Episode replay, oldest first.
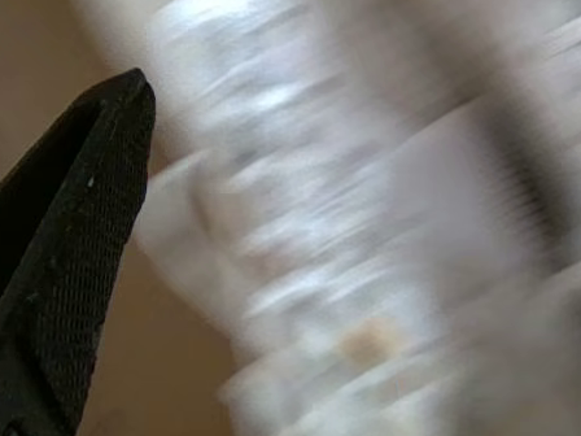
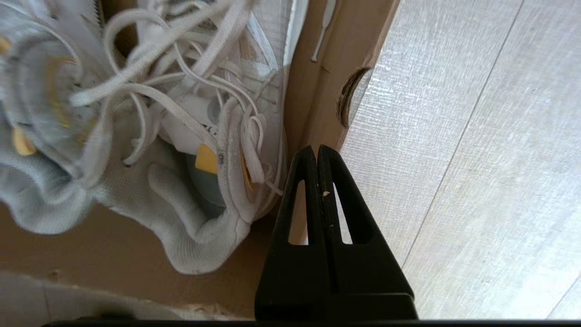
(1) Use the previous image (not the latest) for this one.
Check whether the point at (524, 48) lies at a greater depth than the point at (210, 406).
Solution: No
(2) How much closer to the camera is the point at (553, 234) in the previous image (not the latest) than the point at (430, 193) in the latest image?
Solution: 128 millimeters
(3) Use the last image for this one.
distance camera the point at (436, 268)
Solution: 352 millimeters
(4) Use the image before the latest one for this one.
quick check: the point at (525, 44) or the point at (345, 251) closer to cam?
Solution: The point at (525, 44)
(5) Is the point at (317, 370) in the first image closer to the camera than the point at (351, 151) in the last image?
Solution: Yes
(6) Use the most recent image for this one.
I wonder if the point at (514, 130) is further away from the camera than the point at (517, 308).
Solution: No
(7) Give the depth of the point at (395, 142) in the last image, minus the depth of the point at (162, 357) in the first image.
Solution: -52 millimeters
